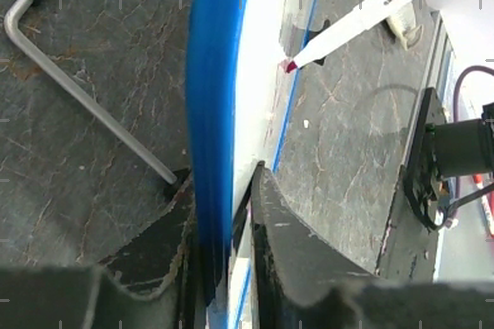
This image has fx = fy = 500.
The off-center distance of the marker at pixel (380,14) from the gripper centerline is 56 mm to the right.
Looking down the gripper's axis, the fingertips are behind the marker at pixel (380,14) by 65 mm.
